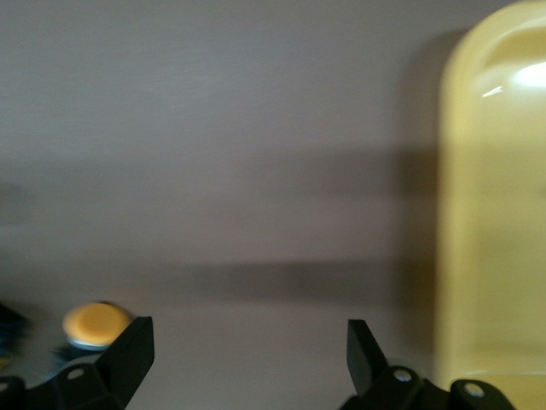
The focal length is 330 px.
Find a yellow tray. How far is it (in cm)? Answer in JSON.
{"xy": [491, 224], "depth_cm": 21.8}
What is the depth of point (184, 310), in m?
0.258
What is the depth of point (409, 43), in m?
0.198
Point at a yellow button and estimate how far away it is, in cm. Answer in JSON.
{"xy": [91, 325], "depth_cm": 23.7}
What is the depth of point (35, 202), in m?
0.248
